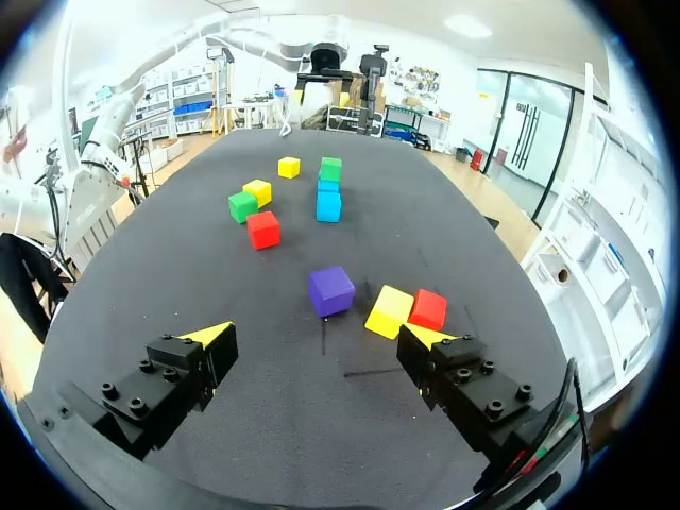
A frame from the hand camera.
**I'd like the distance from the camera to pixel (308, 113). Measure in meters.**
3.600 m

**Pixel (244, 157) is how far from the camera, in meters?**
0.479 m

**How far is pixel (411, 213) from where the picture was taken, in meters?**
0.348 m

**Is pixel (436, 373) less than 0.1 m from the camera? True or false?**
true

